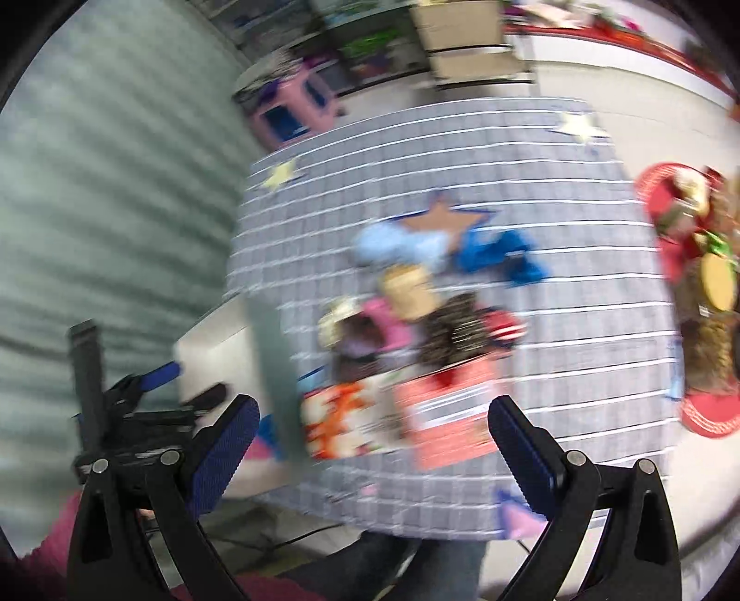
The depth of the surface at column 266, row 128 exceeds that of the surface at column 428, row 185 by 69 cm.
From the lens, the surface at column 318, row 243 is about 47 cm away.
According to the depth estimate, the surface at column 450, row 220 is 39 cm from the camera.
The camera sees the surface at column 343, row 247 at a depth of 45 cm.
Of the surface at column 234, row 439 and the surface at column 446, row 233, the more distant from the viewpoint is the surface at column 446, row 233.
